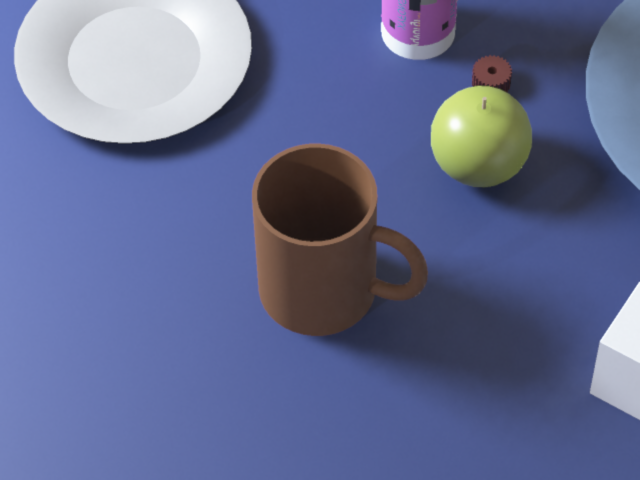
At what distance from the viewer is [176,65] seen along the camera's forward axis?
1.39 meters

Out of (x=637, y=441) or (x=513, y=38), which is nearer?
(x=637, y=441)

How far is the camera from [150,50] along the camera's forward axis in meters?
1.40

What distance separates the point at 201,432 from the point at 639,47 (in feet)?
1.35

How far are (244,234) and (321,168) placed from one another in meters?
0.10

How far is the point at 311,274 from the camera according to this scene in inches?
47.74

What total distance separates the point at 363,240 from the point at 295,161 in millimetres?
70

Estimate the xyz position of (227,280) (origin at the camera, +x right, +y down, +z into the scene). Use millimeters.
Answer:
(-59, 26, 1296)

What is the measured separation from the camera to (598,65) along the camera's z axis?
136.4cm

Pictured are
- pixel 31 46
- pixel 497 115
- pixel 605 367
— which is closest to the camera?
pixel 605 367

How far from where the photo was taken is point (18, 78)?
137.2cm

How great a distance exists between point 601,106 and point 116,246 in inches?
13.20

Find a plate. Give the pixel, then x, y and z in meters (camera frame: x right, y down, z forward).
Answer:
[131, 64], at (-0.130, -0.121, 1.391)

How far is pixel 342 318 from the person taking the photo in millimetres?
1261

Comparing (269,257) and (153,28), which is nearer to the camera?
(269,257)

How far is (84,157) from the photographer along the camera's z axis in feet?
4.44

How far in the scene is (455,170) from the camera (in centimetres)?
130.4

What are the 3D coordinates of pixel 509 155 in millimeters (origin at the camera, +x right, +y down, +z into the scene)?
(122, -54, 1293)
